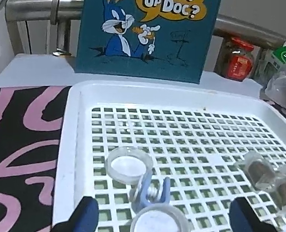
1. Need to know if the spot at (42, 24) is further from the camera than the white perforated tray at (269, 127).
Yep
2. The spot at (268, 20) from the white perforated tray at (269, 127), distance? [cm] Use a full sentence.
A string stretched from the spot at (268, 20) to the white perforated tray at (269, 127) would measure 178.5 centimeters.
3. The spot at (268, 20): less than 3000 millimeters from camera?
Yep
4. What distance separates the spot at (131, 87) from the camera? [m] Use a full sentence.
From the lens, the spot at (131, 87) is about 0.319 meters away.
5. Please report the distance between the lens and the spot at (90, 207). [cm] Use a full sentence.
The spot at (90, 207) lies at roughly 10.5 centimeters from the camera.
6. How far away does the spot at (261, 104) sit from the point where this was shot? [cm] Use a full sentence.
Looking through the camera, the spot at (261, 104) is about 36.6 centimeters away.
